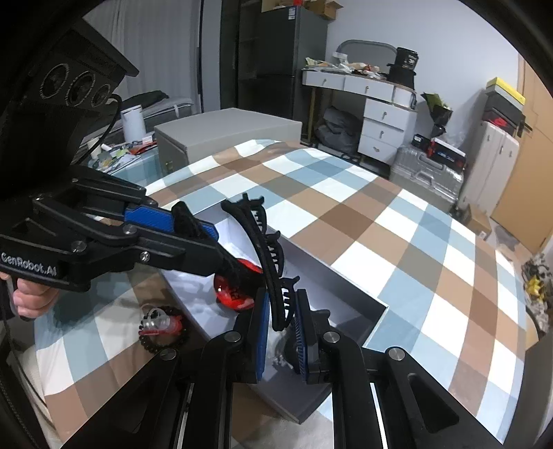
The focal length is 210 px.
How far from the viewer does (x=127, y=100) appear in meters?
1.391

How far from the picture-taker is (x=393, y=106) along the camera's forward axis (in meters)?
1.128

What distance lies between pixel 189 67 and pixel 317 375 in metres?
3.667

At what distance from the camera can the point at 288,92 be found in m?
1.590

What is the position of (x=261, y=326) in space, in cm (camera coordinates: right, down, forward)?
(-0.9, 3.7, 8.6)

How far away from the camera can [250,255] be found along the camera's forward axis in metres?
0.228

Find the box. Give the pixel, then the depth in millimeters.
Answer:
(345, 286), 148 millimeters

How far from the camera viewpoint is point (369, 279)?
0.732 ft

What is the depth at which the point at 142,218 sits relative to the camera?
102 millimetres

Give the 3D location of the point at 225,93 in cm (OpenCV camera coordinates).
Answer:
(-73.1, -189.2, 219.7)

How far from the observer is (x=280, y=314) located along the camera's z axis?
0.379ft

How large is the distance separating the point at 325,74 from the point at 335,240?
170.1 centimetres

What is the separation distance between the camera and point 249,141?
0.485m

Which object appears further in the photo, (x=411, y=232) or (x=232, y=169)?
(x=232, y=169)

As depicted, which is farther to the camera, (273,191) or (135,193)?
(273,191)

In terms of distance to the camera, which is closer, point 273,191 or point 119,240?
point 119,240

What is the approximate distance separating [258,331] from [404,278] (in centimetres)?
21.2

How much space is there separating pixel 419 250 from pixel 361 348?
9.94 inches
